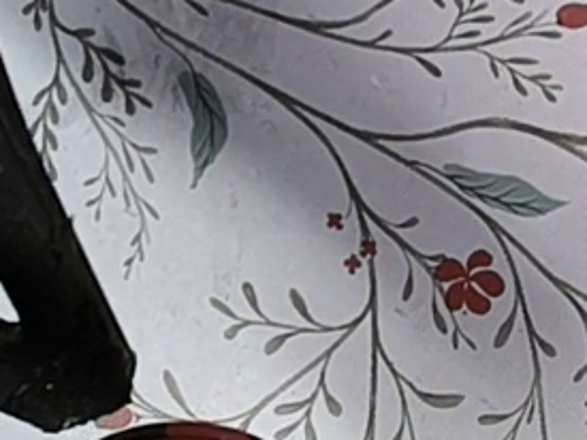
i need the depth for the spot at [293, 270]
0.167 m.
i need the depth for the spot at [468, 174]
0.162 m.
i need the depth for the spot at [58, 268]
0.082 m.
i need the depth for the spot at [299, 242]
0.167 m.
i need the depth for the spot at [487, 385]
0.163 m.
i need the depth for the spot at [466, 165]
0.162 m.
